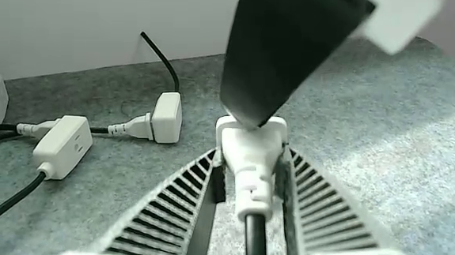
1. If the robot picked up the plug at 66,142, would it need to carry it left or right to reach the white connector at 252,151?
Right
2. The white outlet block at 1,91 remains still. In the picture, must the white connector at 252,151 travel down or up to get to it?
Up
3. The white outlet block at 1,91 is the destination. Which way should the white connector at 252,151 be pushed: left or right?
Left
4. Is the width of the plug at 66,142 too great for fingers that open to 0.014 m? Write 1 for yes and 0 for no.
1
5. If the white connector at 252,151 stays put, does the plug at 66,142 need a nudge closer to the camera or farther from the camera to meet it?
Closer
